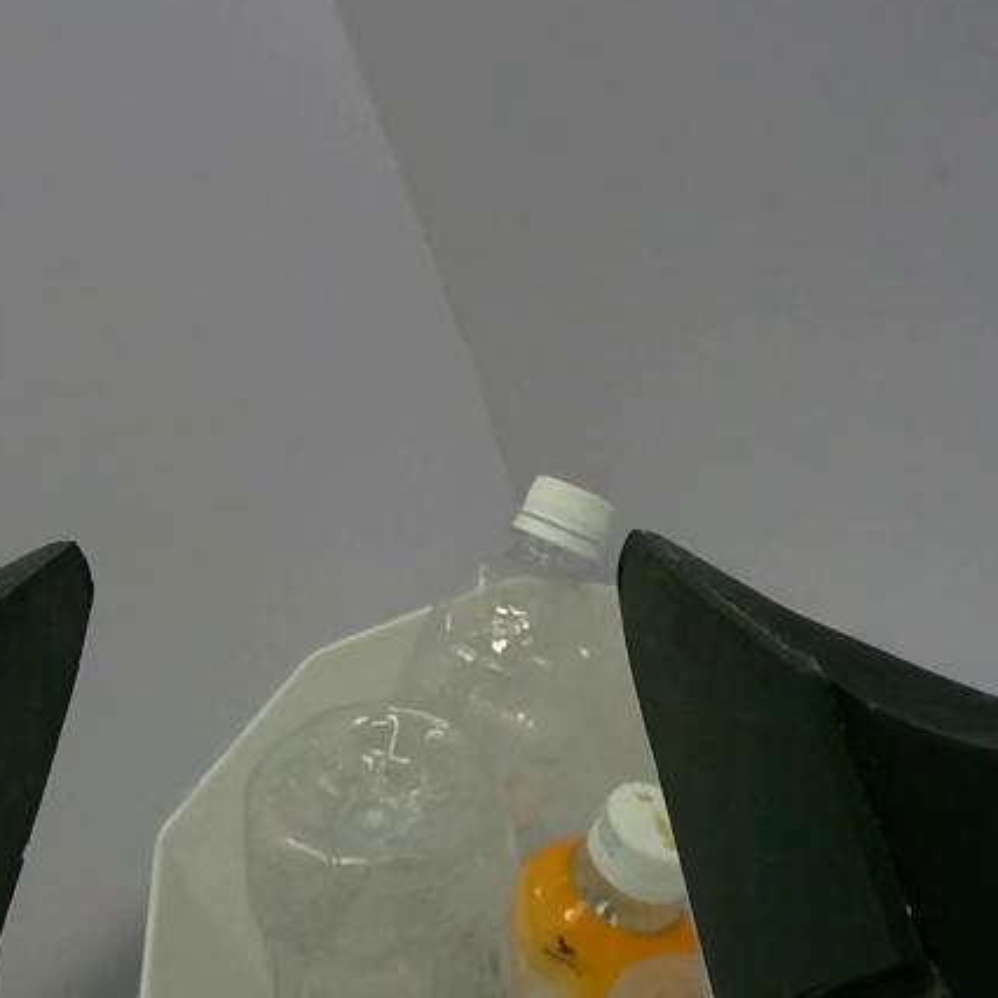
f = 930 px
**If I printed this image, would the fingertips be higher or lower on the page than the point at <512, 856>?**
higher

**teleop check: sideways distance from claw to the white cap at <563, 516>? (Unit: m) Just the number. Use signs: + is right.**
0.07

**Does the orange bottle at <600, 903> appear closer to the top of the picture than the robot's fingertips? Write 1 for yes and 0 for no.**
0

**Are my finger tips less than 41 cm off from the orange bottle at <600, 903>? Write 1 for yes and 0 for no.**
1

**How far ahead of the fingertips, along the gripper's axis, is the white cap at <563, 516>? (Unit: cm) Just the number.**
11

